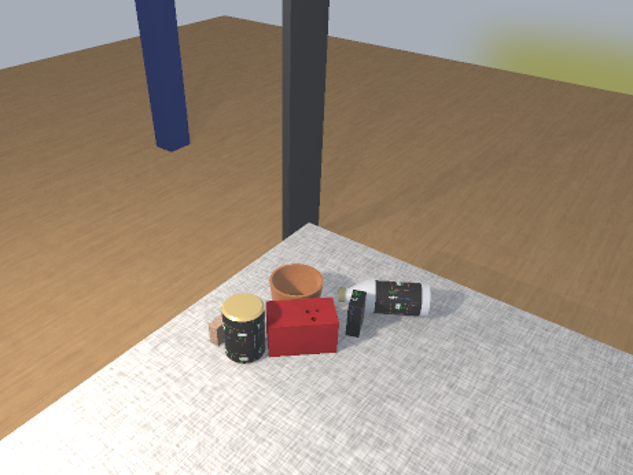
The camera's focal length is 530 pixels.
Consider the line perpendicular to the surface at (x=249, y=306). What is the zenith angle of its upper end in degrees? 0
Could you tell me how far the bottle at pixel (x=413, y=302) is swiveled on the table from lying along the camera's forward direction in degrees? 89
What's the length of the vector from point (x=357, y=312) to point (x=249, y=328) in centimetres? 21
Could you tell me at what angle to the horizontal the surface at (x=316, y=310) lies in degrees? 2
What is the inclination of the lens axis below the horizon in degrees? 34
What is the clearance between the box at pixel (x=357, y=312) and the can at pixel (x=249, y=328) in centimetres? 15
